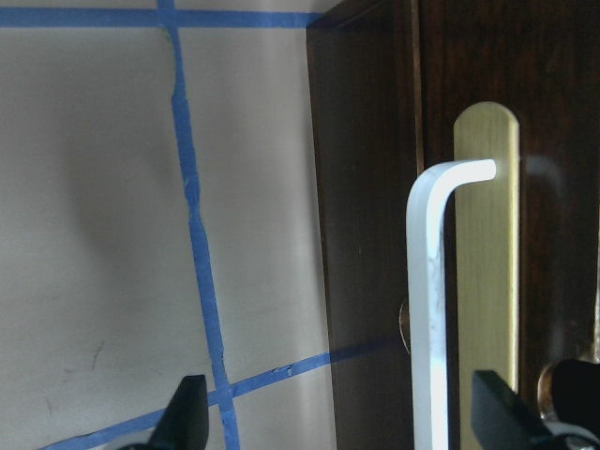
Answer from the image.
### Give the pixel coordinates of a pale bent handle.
(433,310)

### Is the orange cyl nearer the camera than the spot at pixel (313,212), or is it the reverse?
I don't see an orange cyl.

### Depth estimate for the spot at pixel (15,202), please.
23.3 centimeters

